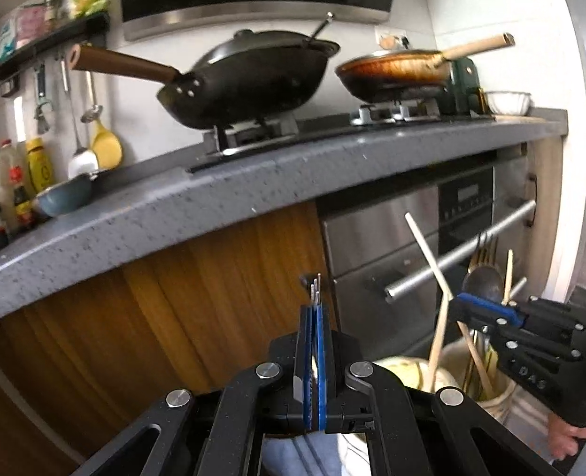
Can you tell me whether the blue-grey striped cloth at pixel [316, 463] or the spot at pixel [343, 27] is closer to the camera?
blue-grey striped cloth at pixel [316, 463]
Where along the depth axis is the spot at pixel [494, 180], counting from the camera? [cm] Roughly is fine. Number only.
46
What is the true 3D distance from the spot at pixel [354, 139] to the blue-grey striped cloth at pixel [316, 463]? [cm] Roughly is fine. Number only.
37
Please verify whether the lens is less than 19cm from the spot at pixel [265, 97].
no
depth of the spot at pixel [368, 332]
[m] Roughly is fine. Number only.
0.41
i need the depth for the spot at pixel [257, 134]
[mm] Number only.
530
